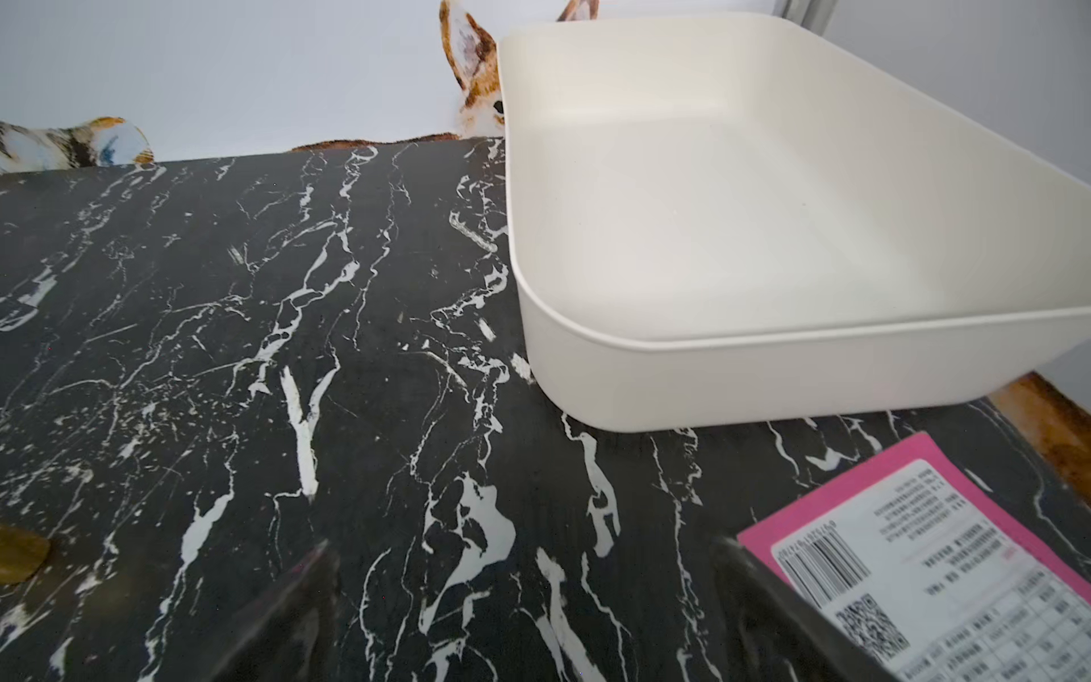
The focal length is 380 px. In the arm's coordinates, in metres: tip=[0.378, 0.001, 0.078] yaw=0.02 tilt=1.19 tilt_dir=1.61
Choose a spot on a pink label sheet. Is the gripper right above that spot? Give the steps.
Pink label sheet: pixel (921, 549)
Where the gripper would land: (536, 612)
Offset right in the image ~ 0.152 m
Offset up in the image ~ 0.020 m
Image right, in the arm's axes = (cos(yaw), sin(yaw)) = (cos(0.02), sin(0.02)) = (1.000, 0.020)
Image up, in the arm's axes = (-sin(yaw), cos(yaw)) = (-0.020, 1.000)
Move = offset right * image right + offset up * image up = 0.152 * (1.000, 0.020) + 0.020 * (-0.020, 1.000) = (0.152, 0.023) m
Target = tip + move = (0.378, 0.001) + (0.152, 0.023) = (0.530, 0.024) m
Distance to move = sqrt(0.152**2 + 0.023**2) = 0.154 m
Lined up (within 0.02 m)? 0.154 >= 0.02, so no
